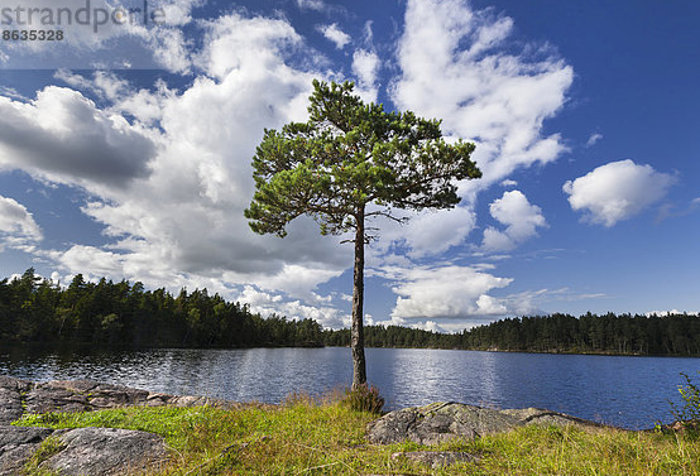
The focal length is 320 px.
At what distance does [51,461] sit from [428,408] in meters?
9.71

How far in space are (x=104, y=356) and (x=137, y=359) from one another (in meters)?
4.64

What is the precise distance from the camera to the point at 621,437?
22.8 feet

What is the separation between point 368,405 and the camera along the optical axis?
11739 millimetres

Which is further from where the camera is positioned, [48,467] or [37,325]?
[37,325]

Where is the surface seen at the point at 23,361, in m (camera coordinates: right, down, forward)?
(-36.78, 13.80, 37.82)

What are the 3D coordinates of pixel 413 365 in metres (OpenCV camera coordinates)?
(12.98, 25.32, 64.94)

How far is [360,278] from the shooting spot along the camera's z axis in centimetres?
1399

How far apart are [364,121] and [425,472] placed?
40.2 feet

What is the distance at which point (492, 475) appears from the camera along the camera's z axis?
15.9 feet

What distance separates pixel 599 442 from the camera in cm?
635

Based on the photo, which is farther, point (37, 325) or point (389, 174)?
point (37, 325)

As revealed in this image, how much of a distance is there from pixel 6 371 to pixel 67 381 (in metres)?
23.3

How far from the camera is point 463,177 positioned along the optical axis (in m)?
14.1

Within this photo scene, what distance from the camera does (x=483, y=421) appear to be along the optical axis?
964 cm

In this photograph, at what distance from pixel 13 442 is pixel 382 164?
12339 millimetres

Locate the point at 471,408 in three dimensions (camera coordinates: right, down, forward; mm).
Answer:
(4001, 5509, 10505)

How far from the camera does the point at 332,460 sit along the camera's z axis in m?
5.82

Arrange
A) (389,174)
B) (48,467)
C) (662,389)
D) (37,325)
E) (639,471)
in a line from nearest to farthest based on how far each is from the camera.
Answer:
1. (639,471)
2. (48,467)
3. (389,174)
4. (662,389)
5. (37,325)

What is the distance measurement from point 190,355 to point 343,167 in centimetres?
6286

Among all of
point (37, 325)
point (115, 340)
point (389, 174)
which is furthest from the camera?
point (115, 340)

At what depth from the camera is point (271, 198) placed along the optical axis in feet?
44.2
